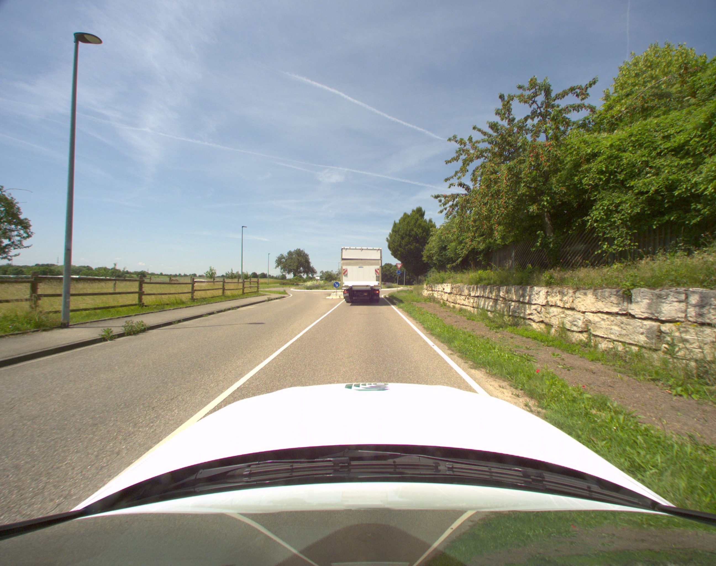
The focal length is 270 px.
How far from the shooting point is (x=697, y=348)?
12.8 feet

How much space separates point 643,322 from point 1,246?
33611 millimetres

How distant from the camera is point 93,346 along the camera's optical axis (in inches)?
240

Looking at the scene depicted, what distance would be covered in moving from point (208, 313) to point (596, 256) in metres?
14.6

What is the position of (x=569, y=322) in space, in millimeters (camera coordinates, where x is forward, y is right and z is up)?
(6515, 5028, -998)

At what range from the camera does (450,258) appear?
64.1 ft

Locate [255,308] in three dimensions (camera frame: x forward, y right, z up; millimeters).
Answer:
(15375, -6175, -1499)

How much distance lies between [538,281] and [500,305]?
1.78 meters

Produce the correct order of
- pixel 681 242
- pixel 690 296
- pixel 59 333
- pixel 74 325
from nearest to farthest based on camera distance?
pixel 690 296, pixel 681 242, pixel 59 333, pixel 74 325

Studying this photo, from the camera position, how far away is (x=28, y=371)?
4.42 metres

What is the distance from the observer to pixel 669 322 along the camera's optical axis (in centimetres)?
400

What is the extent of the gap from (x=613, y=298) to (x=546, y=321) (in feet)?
6.62

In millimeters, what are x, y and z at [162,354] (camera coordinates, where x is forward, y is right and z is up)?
(5376, -4026, -1458)

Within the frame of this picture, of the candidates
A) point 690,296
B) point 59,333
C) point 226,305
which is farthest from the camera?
point 226,305

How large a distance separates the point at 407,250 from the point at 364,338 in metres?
26.4

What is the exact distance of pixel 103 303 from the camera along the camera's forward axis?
981 centimetres

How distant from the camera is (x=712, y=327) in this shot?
3886 mm

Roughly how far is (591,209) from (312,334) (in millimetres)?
8024

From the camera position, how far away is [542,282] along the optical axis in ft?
26.5

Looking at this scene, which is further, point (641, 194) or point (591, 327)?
point (641, 194)

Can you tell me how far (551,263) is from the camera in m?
8.75

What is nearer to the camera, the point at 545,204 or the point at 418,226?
the point at 545,204
